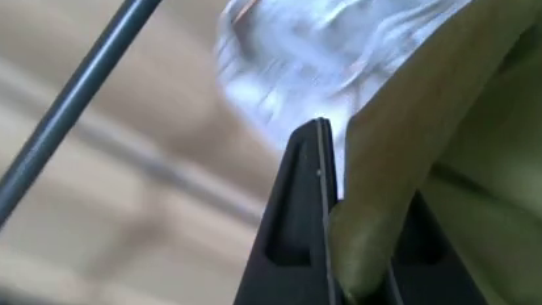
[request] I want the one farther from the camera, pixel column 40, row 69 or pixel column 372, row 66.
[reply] pixel column 40, row 69
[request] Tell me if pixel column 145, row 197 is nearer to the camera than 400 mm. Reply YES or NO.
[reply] NO
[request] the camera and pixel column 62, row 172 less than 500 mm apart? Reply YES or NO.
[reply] NO
